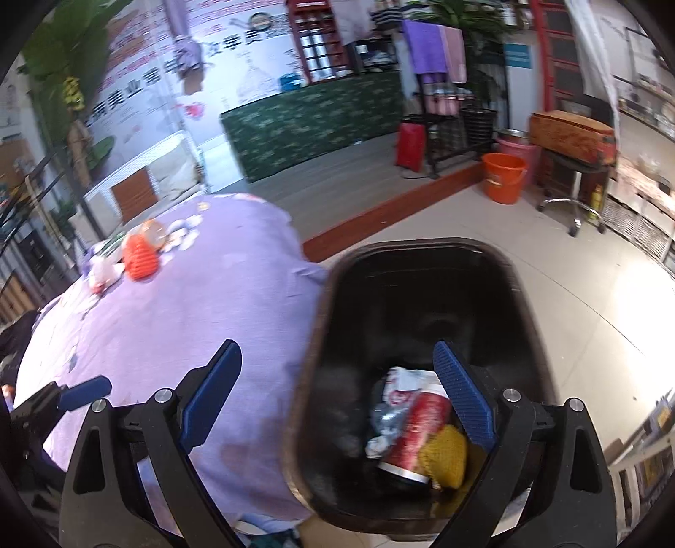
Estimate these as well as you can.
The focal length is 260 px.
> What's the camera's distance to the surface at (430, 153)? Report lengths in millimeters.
Roughly 1309 millimeters.
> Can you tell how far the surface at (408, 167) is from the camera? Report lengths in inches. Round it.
Roughly 63 inches.
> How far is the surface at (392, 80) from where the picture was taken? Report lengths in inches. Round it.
Roughly 83 inches.
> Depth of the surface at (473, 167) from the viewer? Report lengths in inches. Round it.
Roughly 57 inches.
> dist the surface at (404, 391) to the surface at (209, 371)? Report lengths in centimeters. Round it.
Roughly 39 centimeters.
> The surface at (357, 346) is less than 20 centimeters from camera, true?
No.
